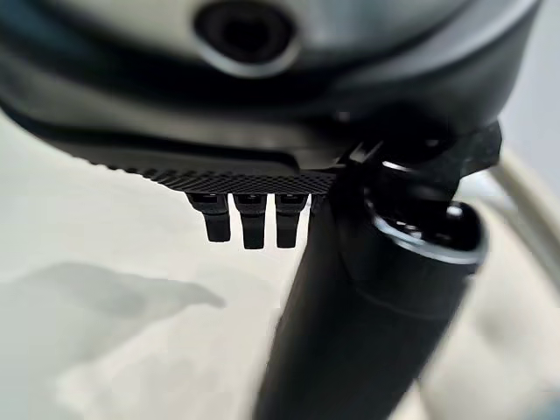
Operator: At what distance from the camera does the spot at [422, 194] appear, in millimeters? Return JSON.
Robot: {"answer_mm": 62}
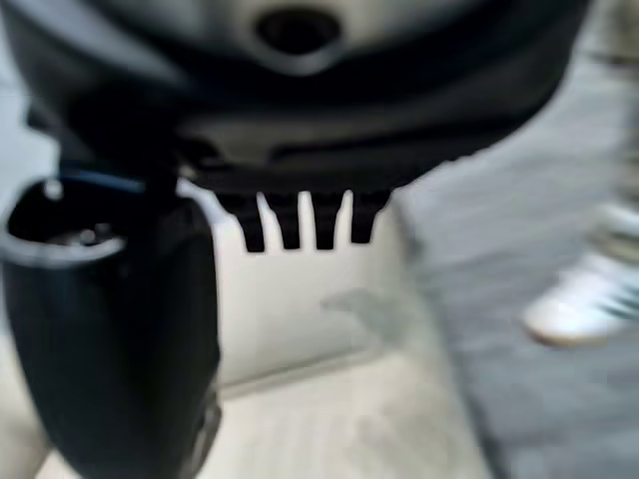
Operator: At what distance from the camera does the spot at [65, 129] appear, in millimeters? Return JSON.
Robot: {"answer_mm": 53}
